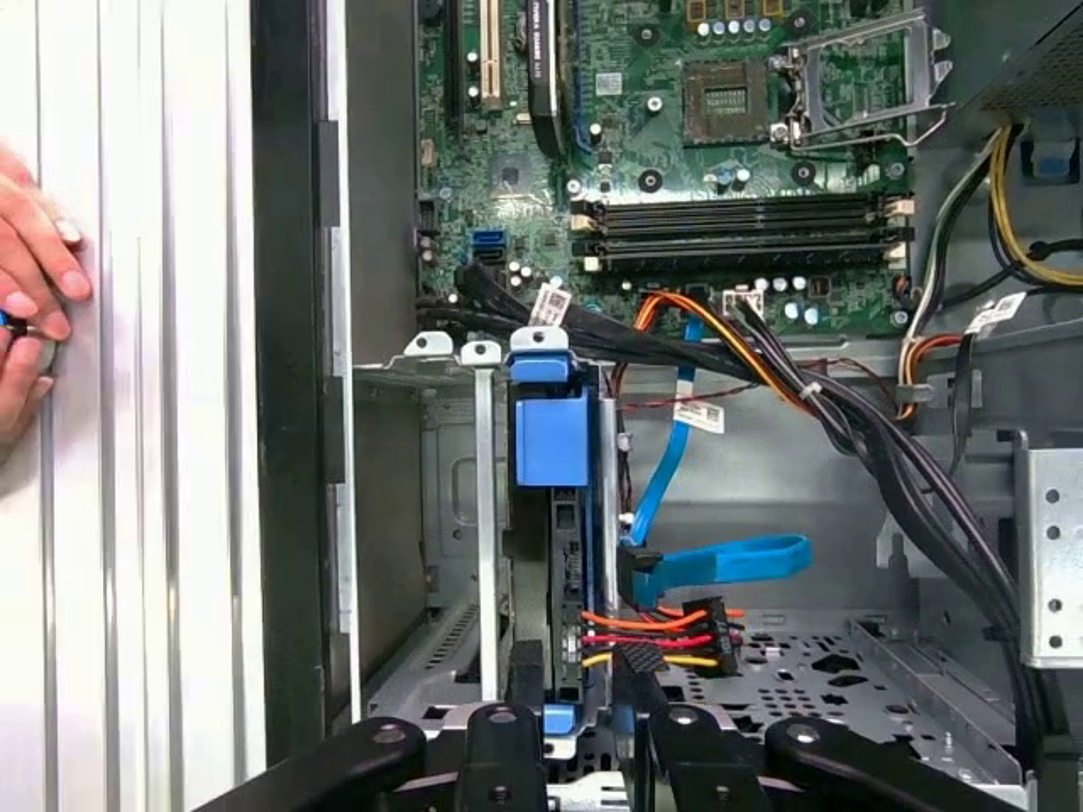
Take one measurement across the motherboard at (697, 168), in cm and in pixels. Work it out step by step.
Real size ~ 24.6 cm
Edges: (420, 168), (909, 168)
Apparent size = 909 - 420 = 489 px
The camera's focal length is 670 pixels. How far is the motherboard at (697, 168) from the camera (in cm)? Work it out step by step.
Depth = focal length * real size / apparent size = 670 * 24.6 / 489 = 33.7 cm
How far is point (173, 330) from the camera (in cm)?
39.1
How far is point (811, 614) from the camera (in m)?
0.350
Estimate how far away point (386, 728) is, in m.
0.108
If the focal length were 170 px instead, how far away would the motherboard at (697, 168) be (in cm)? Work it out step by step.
Depth = focal length * real size / apparent size = 170 * 24.6 / 489 = 8.6 cm
